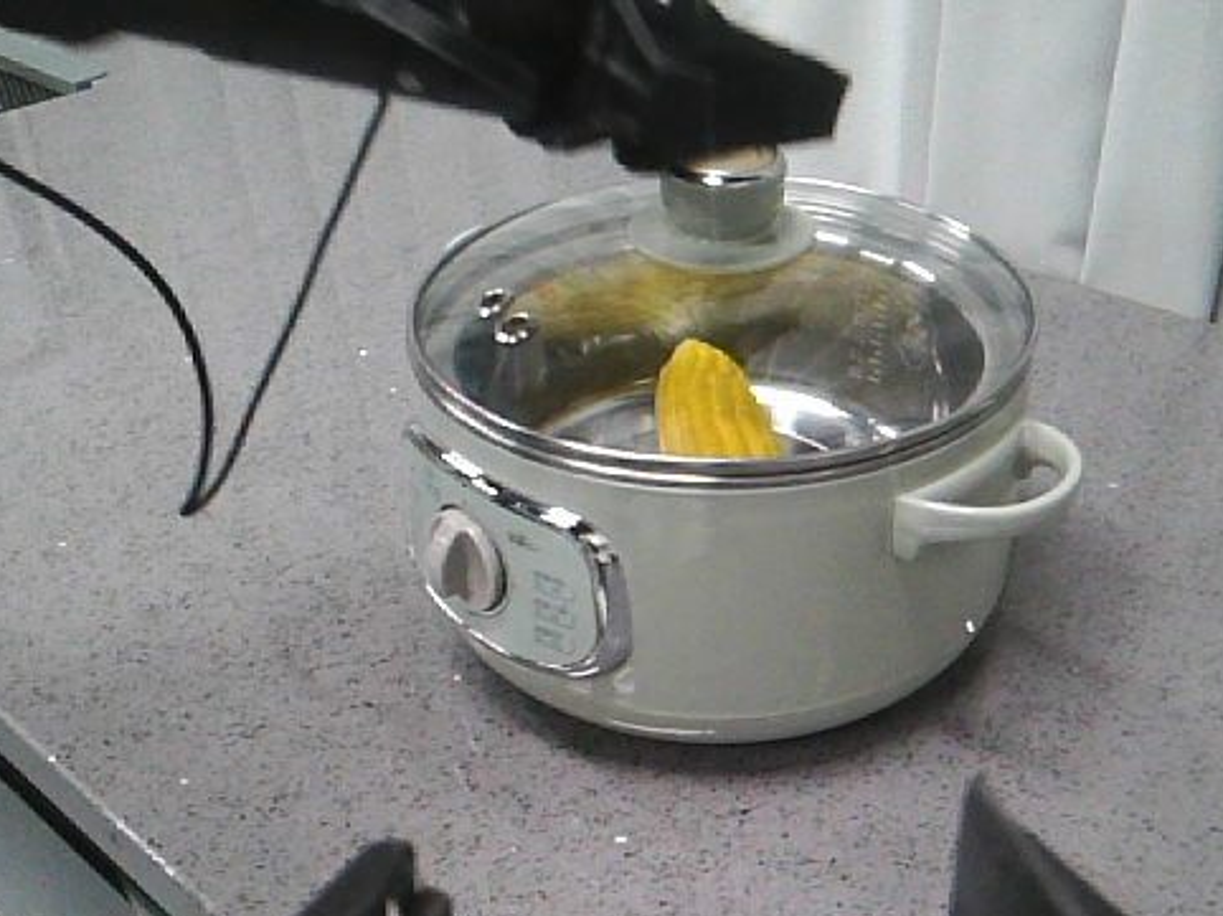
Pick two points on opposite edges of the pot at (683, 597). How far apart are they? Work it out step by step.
Actual size ≈ 22.8 cm
Edge pixels: (411, 534), (1024, 381)
Size in the image = √((1024 − 411)² + (534 − 381)²) = 632 px
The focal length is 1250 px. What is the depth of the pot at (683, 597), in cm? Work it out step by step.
Depth = focal length × actual size ÷ size in the image = 1250 × 22.8 ÷ 632 = 45.1 cm
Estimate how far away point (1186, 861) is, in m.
0.439
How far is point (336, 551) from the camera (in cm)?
58.9
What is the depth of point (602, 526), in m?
0.405
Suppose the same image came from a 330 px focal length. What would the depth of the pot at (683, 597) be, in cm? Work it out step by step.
Depth = focal length × actual size ÷ size in the image = 330 × 22.8 ÷ 632 = 11.9 cm
